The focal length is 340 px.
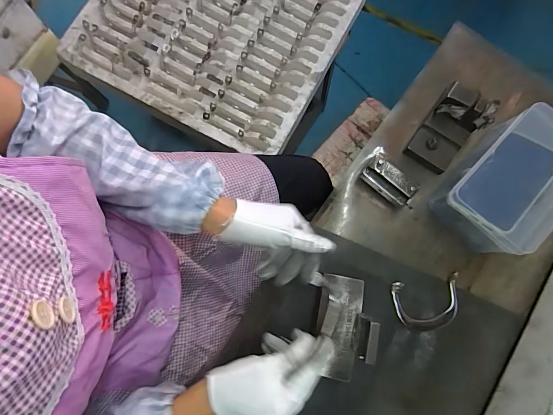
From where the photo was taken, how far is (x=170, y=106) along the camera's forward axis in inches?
29.00

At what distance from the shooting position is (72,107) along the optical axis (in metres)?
0.370

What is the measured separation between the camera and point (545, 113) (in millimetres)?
431

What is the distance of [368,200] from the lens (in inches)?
19.02

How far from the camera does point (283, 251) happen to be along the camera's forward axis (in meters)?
0.409

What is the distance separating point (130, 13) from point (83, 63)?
18.2 centimetres

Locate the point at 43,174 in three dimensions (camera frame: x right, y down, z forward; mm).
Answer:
(-177, -25, 255)

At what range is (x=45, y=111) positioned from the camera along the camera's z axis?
332 mm

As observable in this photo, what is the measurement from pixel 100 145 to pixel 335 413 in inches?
16.88

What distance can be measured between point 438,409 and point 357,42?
140.5 cm

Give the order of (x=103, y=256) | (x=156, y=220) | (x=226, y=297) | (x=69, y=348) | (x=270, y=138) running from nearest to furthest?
(x=69, y=348) → (x=103, y=256) → (x=156, y=220) → (x=226, y=297) → (x=270, y=138)

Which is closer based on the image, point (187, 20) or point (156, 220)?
point (156, 220)

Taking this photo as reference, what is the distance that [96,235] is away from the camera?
310mm

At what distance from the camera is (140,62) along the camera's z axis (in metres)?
0.758

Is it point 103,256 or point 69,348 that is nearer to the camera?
point 69,348

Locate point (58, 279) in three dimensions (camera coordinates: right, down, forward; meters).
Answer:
(-0.167, 0.055, 0.257)

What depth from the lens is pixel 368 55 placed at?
1.437 meters

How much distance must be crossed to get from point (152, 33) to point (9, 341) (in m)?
0.759

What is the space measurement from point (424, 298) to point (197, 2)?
2.616 ft

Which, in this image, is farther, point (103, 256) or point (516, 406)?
point (516, 406)

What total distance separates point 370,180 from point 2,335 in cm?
40.5

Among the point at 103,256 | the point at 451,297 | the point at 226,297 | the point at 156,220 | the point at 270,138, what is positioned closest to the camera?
the point at 103,256

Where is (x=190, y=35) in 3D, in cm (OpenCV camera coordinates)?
(-20.6, -41.1, 80.2)
